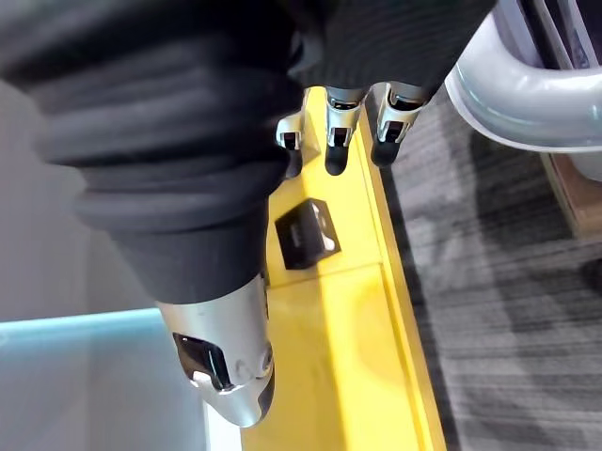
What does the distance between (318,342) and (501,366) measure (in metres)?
0.335

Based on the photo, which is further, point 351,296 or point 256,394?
point 351,296

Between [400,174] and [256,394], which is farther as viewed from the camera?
[400,174]

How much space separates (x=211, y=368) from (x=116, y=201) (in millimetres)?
42

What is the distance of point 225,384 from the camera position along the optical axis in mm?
68

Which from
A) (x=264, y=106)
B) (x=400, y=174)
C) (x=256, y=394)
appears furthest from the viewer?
(x=400, y=174)

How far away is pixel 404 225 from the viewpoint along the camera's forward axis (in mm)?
658

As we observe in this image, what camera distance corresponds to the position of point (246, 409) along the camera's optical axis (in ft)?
0.247

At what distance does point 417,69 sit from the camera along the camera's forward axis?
6.7 centimetres

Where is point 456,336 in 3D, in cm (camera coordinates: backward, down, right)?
(-57.0, 20.4, 32.6)

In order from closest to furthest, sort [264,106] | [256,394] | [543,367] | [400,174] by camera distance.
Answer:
[264,106] → [256,394] → [543,367] → [400,174]

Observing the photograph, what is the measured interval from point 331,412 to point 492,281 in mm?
381

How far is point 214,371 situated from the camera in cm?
6.6

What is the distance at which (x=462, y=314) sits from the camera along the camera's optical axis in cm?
56.6

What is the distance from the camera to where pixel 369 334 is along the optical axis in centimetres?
46.1

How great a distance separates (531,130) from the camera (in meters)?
0.121

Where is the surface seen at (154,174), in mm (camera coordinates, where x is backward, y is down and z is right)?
(-49, -11, -24)

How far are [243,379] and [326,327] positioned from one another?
0.470 m

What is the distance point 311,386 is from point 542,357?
397 millimetres

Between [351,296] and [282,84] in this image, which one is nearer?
[282,84]

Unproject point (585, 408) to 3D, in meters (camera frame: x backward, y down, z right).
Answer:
(-0.433, 0.274, 0.460)

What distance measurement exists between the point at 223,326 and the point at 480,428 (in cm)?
68.6

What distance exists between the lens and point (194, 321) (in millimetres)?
60
